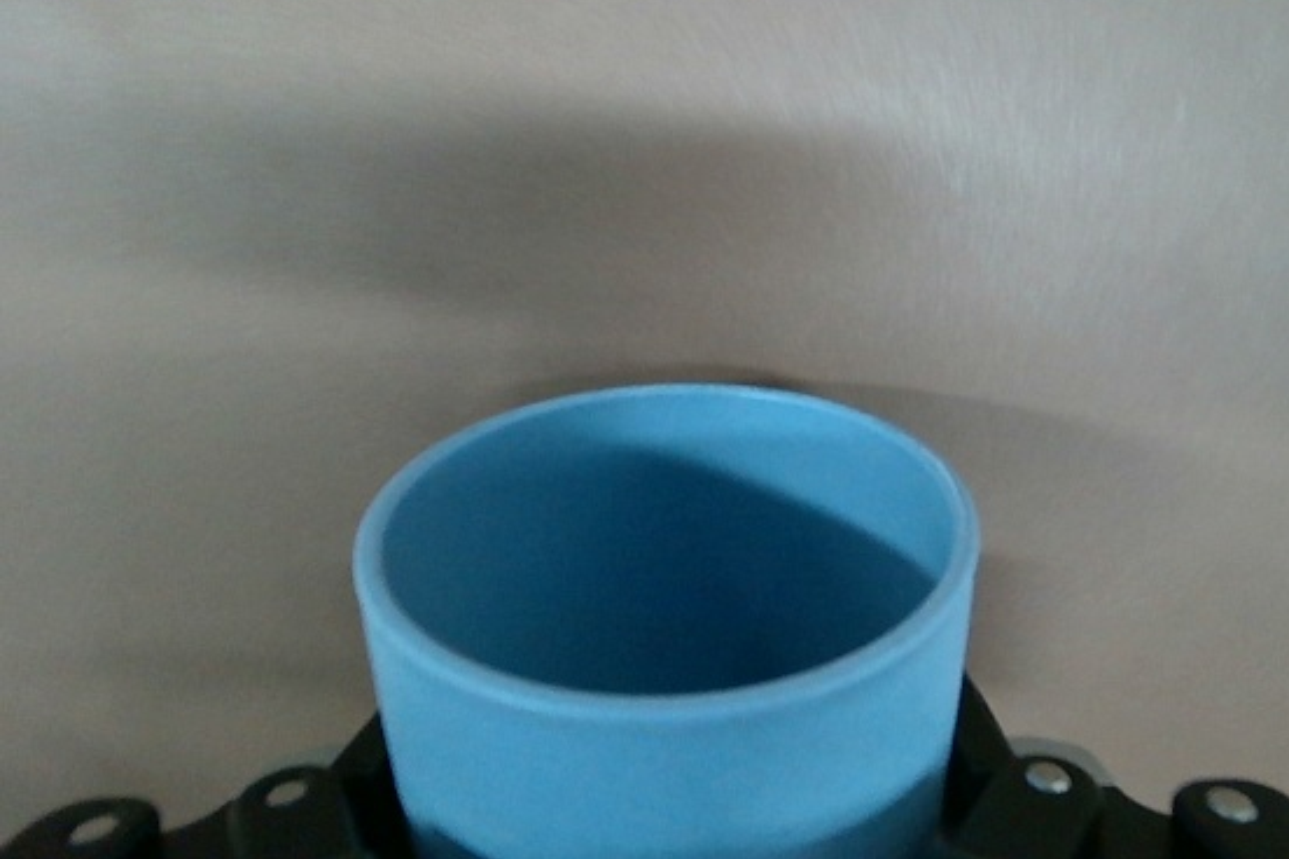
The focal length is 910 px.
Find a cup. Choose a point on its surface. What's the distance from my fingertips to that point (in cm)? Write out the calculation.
Where the fingertips would meet: at (693, 671), depth ≈ 16.4 cm
Cup: at (666, 713), depth ≈ 8.8 cm
Ahead = object depth - fingertip depth = 8.8 - 16.4 = -7.6 cm
Right of the fingertips ≈ 0.2 cm
Down from the fingertips ≈ -2.4 cm
Straight-line distance = √(ahead² + right² + down²) = √((-7.6)² + 0.2² + (-2.4)²) = 8.0 cm
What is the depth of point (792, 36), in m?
0.153
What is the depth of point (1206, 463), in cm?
16.5
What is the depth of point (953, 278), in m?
0.160
